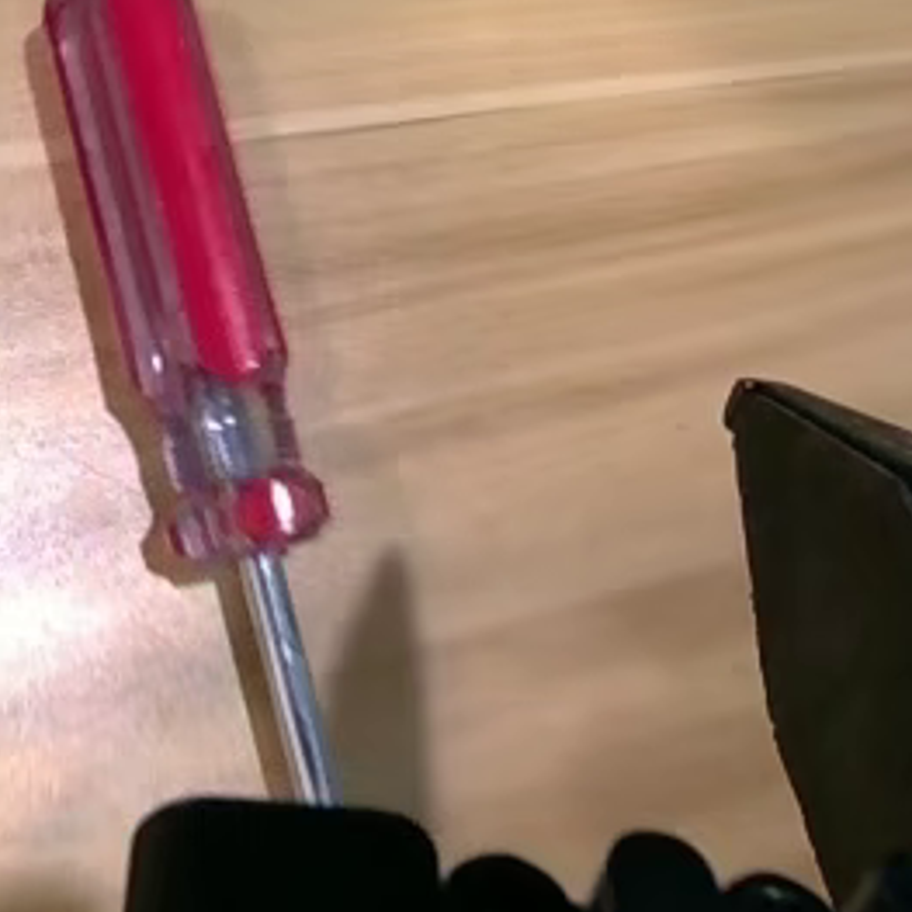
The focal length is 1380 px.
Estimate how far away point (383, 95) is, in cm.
22.1
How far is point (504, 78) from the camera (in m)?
0.227
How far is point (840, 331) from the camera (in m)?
0.227
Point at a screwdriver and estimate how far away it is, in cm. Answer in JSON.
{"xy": [192, 296], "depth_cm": 17.6}
